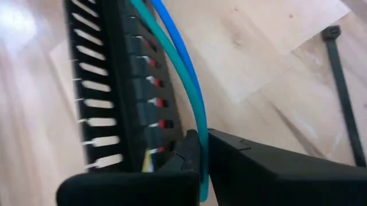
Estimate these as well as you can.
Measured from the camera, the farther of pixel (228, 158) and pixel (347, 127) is pixel (347, 127).
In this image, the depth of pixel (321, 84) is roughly 11.5 centimeters.
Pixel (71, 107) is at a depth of 18.3 centimeters.
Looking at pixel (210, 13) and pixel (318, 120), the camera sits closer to pixel (318, 120).
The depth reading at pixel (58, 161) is 18.1 centimeters.
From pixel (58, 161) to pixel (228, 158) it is 18.2 centimeters.
